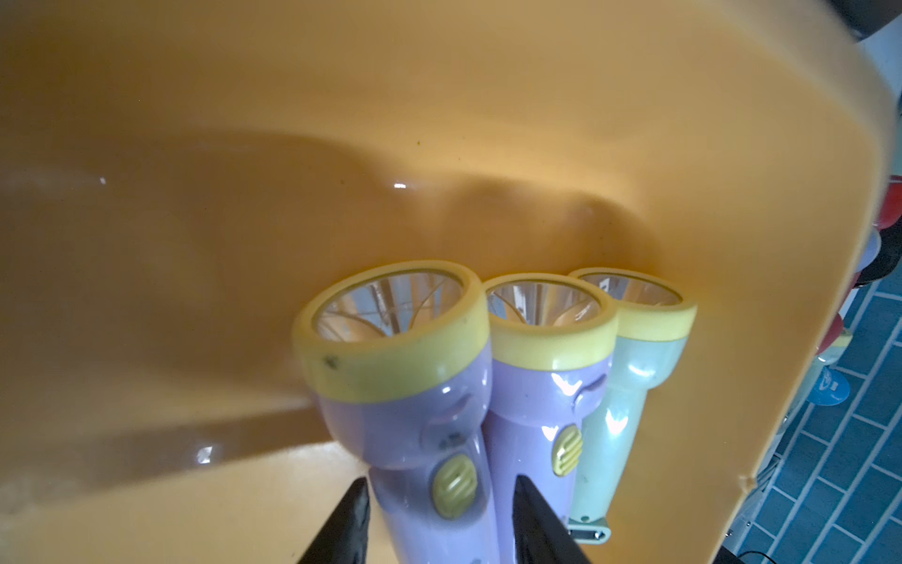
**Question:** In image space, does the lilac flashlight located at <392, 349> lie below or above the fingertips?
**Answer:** above

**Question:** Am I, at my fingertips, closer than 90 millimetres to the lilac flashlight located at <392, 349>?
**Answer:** yep

